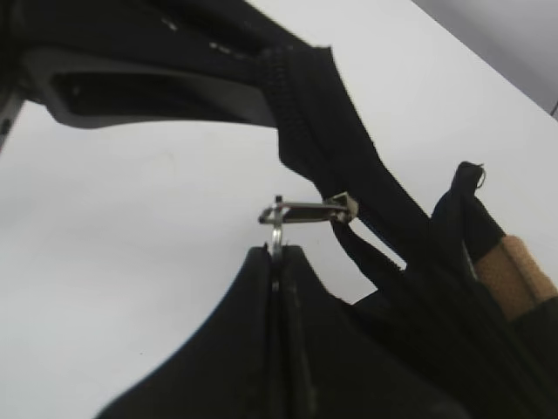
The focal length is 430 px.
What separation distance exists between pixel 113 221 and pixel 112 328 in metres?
0.097

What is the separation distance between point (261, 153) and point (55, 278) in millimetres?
203

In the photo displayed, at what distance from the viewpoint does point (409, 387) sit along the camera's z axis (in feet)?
0.201

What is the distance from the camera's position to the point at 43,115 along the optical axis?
18.32 inches

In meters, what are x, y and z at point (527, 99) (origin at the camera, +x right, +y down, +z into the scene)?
(0.228, -0.088, 0.399)

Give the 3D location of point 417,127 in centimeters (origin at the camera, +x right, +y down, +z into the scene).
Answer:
(12.5, -6.1, 39.5)

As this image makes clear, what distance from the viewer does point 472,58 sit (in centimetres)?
43.7

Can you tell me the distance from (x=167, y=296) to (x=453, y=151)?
26.8 centimetres

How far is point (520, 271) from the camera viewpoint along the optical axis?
5.18 inches

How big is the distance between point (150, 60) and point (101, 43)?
0.044ft

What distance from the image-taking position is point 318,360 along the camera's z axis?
0.226 ft

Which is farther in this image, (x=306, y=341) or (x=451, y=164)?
(x=451, y=164)

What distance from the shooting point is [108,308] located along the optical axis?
33.0cm

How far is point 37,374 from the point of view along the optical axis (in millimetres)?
308

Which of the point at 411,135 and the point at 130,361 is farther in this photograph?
the point at 411,135

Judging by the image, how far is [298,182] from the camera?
375 millimetres

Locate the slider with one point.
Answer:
(344,206)
